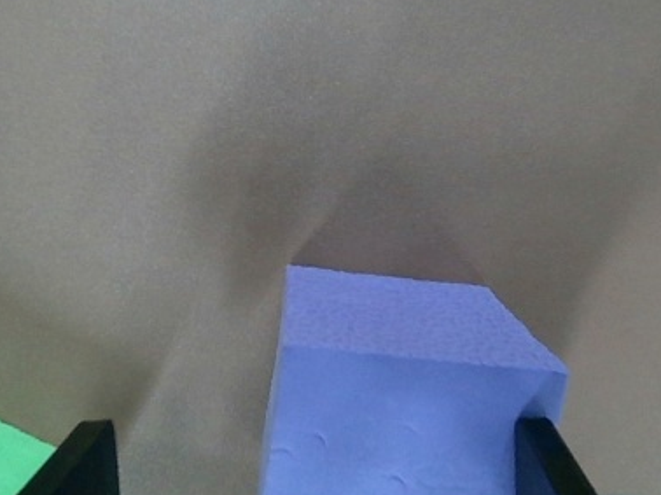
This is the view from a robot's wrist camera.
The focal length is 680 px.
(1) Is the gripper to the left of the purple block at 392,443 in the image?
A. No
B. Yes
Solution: B. Yes
